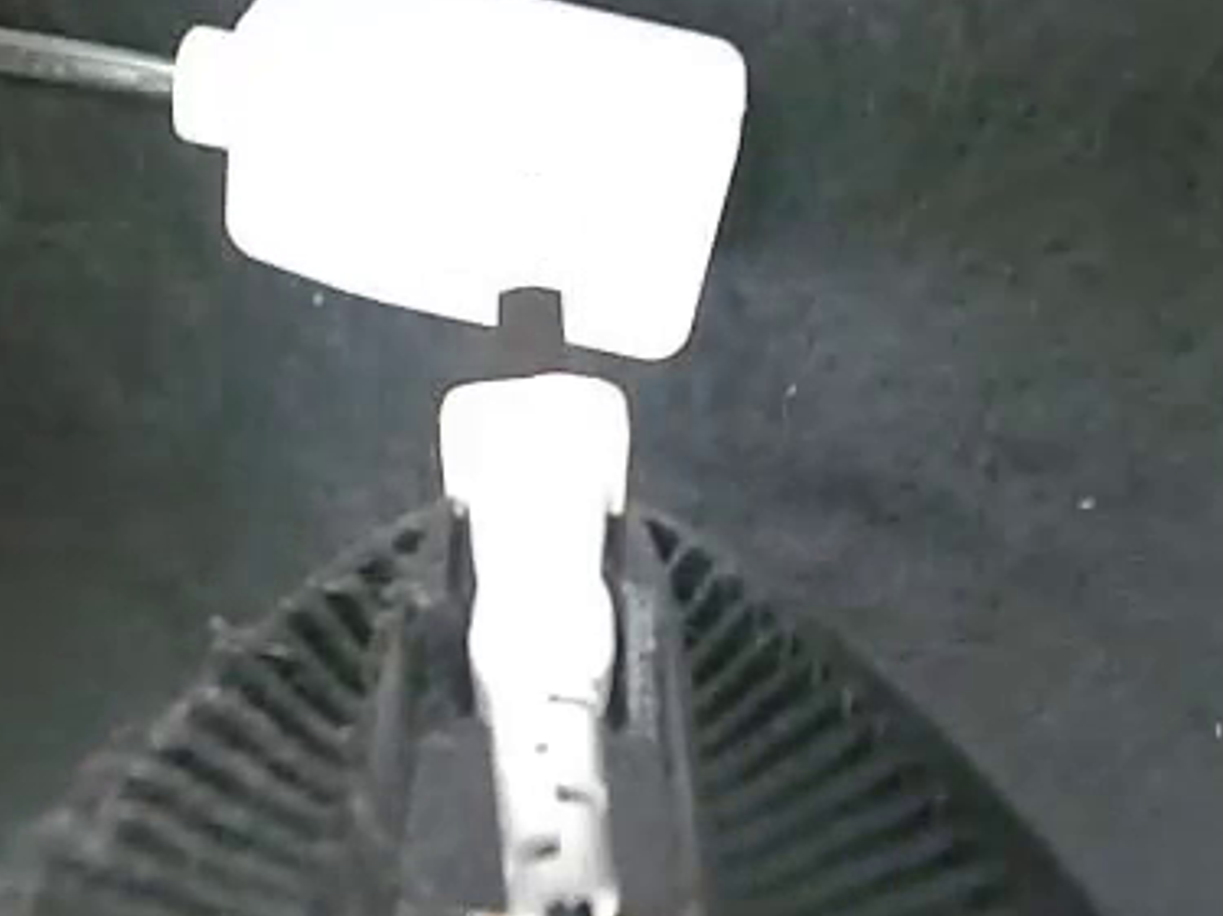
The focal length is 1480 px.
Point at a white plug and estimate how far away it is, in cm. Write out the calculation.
Position in the image: (438, 141)
Opposite edges: (177, 87), (722, 208)
Size in the image = √((722 - 177)² + (208 - 87)²) = 558 px
Real size ≈ 5.7 cm
Distance from the camera = focal length · real size / size in the image = 1480 · 5.7 / 558 = 15.1 cm
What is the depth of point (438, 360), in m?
0.176
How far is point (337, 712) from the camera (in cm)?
10.3
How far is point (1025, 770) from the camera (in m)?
0.210
